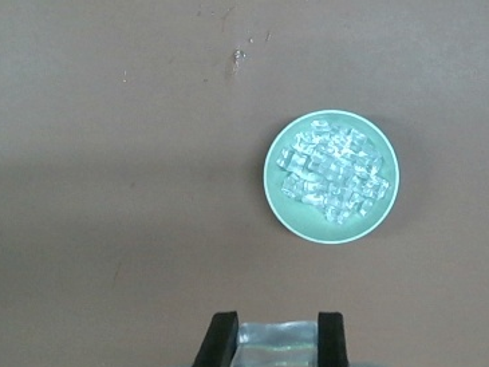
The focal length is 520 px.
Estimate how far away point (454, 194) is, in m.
0.568
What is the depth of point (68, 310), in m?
0.592
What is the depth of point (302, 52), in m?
0.555
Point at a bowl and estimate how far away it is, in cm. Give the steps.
Location: (300, 217)
Endpoints: (264, 176), (398, 176)
Size in the image = 398 - 264 = 134 px
True size ≈ 13.7 cm
Depth = focal length * true size / size in the image = 520 * 13.7 / 134 = 53.2 cm
